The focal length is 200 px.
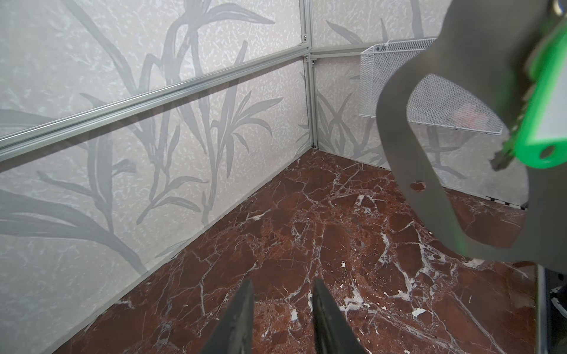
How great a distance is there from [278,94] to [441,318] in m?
0.740

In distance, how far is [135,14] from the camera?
41.7 centimetres

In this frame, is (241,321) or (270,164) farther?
(270,164)

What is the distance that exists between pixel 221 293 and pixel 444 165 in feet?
2.545

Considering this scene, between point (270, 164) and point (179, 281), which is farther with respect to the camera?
point (270, 164)

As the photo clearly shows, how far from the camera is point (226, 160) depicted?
681 millimetres

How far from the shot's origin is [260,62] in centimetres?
63.2

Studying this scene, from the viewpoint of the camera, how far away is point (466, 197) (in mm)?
580

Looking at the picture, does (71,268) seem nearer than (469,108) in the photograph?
Yes

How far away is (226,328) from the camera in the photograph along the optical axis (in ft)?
0.215

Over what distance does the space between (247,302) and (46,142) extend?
0.496m

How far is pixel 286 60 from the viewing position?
708 millimetres

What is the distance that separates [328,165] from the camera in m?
0.814

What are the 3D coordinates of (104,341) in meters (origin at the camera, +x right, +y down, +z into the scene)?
(-0.392, 0.341, 0.437)

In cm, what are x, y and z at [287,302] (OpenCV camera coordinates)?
(1.2, 26.1, 43.9)

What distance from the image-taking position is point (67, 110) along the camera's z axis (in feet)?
1.263

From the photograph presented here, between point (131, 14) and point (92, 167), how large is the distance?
0.313 m
